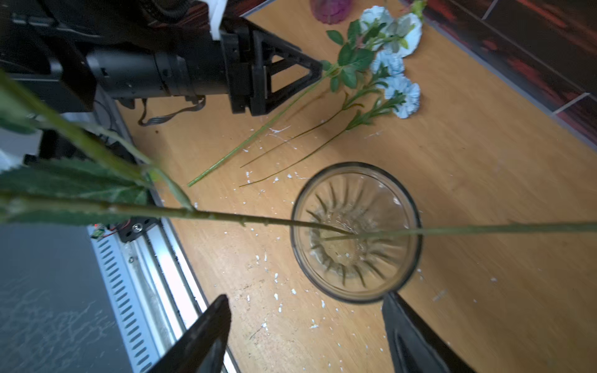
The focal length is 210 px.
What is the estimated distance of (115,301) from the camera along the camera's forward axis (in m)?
0.347

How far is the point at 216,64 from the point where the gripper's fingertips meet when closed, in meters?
0.196

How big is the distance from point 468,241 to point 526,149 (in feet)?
0.698

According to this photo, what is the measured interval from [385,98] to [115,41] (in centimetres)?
42.9

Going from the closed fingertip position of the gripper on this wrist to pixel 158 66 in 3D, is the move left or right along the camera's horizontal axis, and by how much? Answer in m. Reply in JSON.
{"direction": "left", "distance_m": 0.124}

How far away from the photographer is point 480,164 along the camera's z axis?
1.266 feet

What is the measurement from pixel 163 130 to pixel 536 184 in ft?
2.386

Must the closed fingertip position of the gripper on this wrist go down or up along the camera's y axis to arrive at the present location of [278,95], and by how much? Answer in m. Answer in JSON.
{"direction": "up", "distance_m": 0.136}

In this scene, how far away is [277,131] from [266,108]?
22.3 cm

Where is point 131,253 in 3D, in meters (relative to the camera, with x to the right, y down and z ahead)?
(-0.304, 0.114, 0.371)

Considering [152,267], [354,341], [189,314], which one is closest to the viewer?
[354,341]

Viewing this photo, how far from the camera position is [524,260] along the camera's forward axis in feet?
1.093

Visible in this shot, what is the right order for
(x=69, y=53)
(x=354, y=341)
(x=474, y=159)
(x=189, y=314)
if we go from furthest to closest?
(x=474, y=159), (x=189, y=314), (x=354, y=341), (x=69, y=53)

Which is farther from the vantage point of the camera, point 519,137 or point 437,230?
point 519,137

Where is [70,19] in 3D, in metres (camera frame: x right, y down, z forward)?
(-0.160, -0.106, 0.144)

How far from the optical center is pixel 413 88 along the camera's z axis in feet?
1.299

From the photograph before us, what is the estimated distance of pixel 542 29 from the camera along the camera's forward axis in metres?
0.377

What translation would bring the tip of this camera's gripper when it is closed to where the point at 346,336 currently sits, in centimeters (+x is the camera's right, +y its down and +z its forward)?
(6.7, 16.4, 22.1)

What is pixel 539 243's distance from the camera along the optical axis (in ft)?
1.113

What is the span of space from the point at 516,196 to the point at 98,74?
1.917 ft

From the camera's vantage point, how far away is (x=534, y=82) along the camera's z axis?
0.424 meters

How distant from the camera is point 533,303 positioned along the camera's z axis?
315mm

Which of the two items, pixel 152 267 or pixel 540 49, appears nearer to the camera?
pixel 152 267

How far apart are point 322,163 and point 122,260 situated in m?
0.395

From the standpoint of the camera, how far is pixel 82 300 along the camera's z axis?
351 mm

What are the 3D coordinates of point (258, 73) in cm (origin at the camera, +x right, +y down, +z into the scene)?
(-4.0, -9.5, 19.0)

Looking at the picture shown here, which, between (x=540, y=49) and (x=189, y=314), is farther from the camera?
(x=540, y=49)
